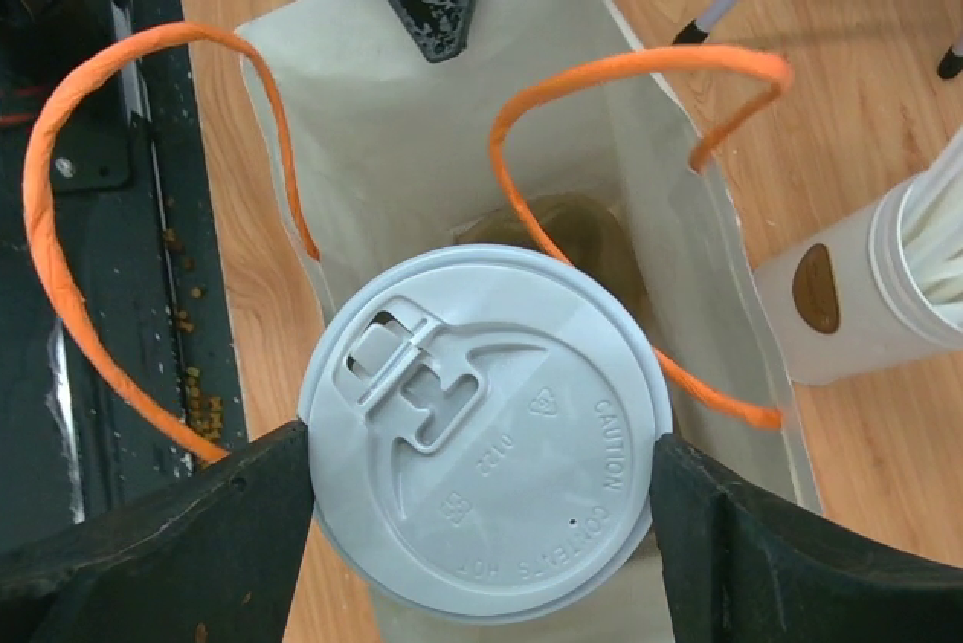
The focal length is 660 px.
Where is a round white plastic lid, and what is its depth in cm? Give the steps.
Pixel: (484, 408)
Opposite edges: (440, 614), (522, 251)
Apparent size = sqrt((522 - 440)**2 + (614 - 251)**2) = 372 px
True size ~ 8.1 cm
Distance from the camera = focal length * true size / apparent size = 660 * 8.1 / 372 = 14.4 cm
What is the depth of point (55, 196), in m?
0.41
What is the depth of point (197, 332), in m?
0.43
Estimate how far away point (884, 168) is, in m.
0.55
